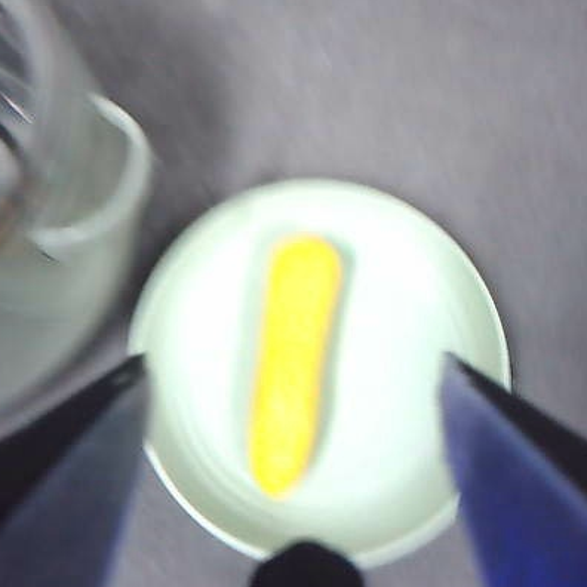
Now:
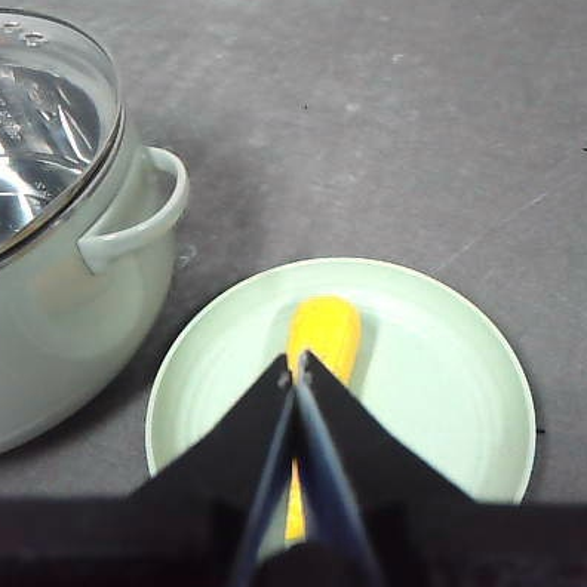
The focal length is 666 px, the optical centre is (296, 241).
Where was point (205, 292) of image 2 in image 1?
[174, 213]
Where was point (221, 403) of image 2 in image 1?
[202, 346]
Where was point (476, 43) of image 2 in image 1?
out of view
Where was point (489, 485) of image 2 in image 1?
hidden
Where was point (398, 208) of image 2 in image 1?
[378, 100]
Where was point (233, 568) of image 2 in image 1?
on the gripper
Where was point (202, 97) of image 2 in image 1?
out of view
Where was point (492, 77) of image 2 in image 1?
out of view
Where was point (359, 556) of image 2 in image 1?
on the gripper
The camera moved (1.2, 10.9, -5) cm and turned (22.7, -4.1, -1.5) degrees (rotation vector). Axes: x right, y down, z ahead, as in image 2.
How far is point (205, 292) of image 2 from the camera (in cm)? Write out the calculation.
Same point in image 1: (174, 213)
Lens distortion: small
Without the rotation = (174, 213) rotated by (-22.7, 4.1, 1.5) degrees = (214, 483)
Disparity in y = 483 - 292 = 191 px
Pixels from centre = 483 - 241 = 242 px
Depth = (focal length × move down - pixels from centre × move ahead) / disparity = (666 × 10.9 - 242 × (-5)) / 191 = (7259.4 - (-1210)) / 191 = 8469.4 / 191 = 44.3 cm
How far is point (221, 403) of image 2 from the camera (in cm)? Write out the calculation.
Same point in image 1: (202, 346)
Lens distortion: small
Without the rotation = (202, 346) rotated by (-22.7, 4.1, 1.5) degrees = (233, 647)
Disparity in y = 647 - 403 = 244 px
Pixels from centre = 647 - 241 = 406 px
Depth = (focal length × move down - pixels from centre × move ahead) / disparity = (666 × 10.9 - 406 × (-5)) / 244 = (7259.4 - (-2030)) / 244 = 9289.4 / 244 = 38.1 cm
